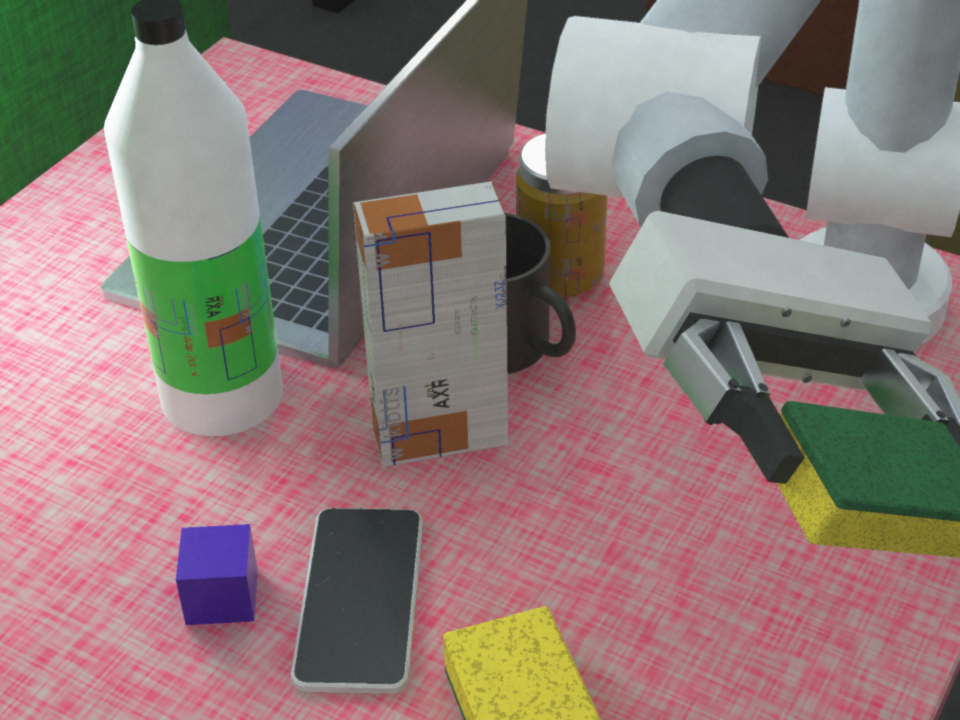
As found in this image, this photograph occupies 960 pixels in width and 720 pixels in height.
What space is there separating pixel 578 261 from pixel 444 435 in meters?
0.195

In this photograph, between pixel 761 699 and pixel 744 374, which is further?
pixel 761 699

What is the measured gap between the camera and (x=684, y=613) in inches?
39.65

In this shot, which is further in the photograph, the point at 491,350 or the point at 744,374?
the point at 491,350

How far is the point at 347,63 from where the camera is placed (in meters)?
3.318

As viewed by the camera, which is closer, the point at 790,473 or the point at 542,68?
the point at 790,473

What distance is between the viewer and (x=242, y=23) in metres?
3.448

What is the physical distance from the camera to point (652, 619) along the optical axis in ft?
3.294

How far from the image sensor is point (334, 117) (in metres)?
1.414

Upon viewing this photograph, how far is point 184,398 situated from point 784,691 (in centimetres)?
44.8

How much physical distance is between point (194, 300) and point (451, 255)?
178mm

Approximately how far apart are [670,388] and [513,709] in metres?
0.328

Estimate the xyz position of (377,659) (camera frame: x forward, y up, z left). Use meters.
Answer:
(0.975, -0.180, 0.062)

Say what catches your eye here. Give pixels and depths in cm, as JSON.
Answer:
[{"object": "bottle", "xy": [193, 231], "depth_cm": 101.7}, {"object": "sponge", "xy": [874, 480], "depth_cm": 65.0}]

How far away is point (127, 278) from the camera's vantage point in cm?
125.0

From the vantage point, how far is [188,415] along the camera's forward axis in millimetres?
1125

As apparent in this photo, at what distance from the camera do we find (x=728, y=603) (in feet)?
3.322

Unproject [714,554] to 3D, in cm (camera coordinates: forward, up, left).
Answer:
(104.3, -12.5, -15.1)
